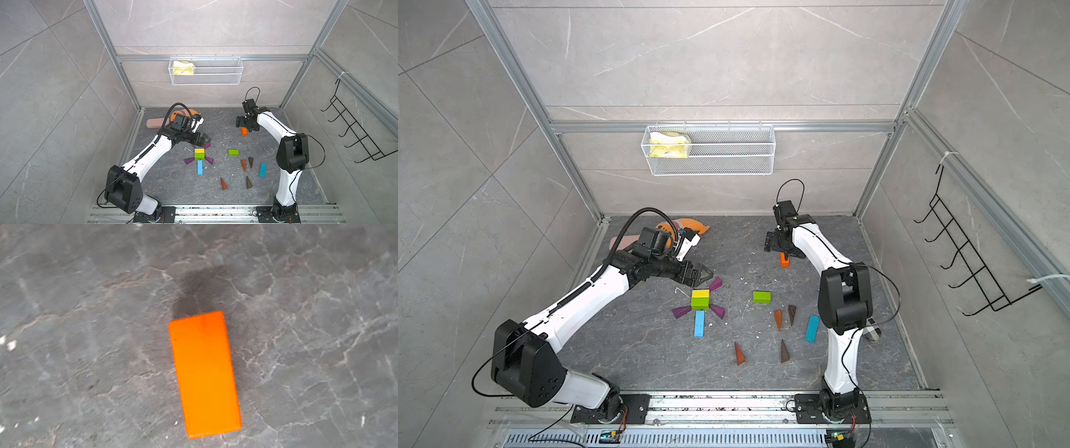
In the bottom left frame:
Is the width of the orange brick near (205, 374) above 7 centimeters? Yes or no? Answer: no
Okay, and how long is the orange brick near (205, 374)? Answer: 6 centimeters
